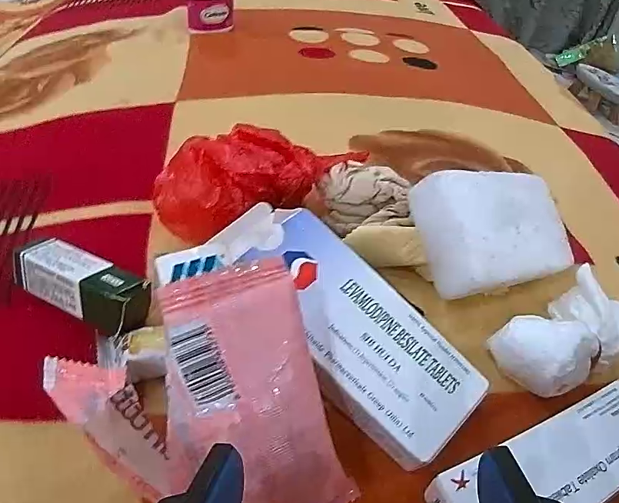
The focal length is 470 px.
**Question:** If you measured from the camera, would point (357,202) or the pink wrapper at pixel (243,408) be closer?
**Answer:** The pink wrapper at pixel (243,408) is nearer.

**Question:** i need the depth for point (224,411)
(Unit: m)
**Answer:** That's 0.135 metres.

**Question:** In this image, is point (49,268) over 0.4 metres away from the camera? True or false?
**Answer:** false

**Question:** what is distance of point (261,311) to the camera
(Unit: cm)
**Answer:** I'd say 15.3 centimetres.

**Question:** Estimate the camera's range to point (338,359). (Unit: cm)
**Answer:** That's 17.2 centimetres.

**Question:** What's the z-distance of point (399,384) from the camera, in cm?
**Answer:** Roughly 16.8 centimetres from the viewpoint.

